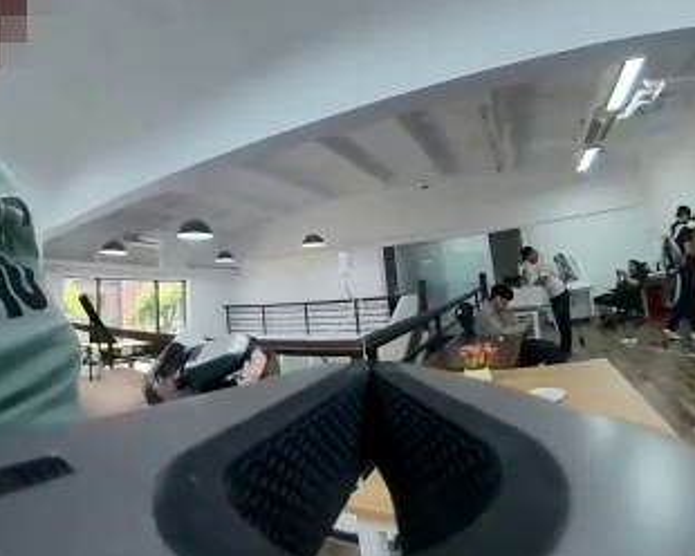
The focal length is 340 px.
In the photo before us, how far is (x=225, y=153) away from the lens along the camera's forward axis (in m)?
2.023

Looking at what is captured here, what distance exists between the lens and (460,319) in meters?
3.191

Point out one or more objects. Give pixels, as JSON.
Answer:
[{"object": "distant plate", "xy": [548, 395]}]

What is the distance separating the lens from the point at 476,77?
1290 mm

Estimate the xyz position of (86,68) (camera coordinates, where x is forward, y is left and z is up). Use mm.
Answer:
(2891, 3077, 2210)

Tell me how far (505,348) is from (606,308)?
15.217 ft

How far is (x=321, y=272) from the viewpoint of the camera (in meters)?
8.033

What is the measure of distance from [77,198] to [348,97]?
3.590 metres

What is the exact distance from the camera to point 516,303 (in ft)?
14.054

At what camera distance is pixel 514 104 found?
12.565 feet

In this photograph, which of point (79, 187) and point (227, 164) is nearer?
point (227, 164)

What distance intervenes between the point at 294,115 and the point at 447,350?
2020 millimetres

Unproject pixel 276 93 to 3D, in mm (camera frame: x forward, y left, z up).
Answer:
(1844, 452, 1108)

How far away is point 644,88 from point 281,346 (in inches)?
157.30

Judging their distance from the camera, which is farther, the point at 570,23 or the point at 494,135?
the point at 494,135

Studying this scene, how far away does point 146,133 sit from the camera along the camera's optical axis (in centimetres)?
258.9

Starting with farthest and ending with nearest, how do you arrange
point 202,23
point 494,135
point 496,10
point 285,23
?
point 494,135 > point 202,23 > point 285,23 > point 496,10

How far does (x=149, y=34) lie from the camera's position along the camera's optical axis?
8.398ft
